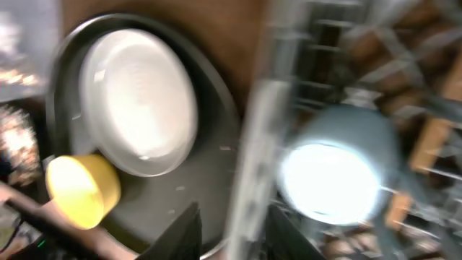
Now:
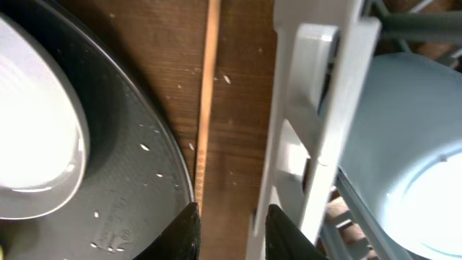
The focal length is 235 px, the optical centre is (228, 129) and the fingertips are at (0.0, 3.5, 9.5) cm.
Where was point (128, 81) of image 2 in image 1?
[228, 97]
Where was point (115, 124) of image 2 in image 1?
[213, 129]
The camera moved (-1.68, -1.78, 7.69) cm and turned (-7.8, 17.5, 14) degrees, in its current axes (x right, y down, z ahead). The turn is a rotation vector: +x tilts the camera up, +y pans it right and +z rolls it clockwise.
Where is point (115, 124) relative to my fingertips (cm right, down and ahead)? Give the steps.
In image 1: (213, 129)
Lens distortion: small
With the camera's turn undone = (213, 129) rotated by (7.8, -17.5, -14) degrees = (134, 109)
Shift in x = 134 - 115 = 19 px
Pixels from centre = 134 - 228 = -94 px
Depth = (focal length * move right - pixels from centre * move ahead) / shift = (235 * (-1.68) - (-94) * 7.69) / 19 = (-394.8 - (-722.86)) / 19 = 328.06 / 19 = 17.3 cm
Right of the camera = (x - centre x) * depth / focal length = (115 - 228) * 17.3 / 235 = -8.3 cm
Down from the camera = (y - centre y) * depth / focal length = (124 - 129) * 17.3 / 235 = -0.4 cm
Offset = (right, down, depth) - fingertips = (-8.3, -0.4, 17.3) - (0.0, 3.5, 9.5) = (-8.3, -3.9, 7.8) cm
Would the fingertips close on that exact spot? no
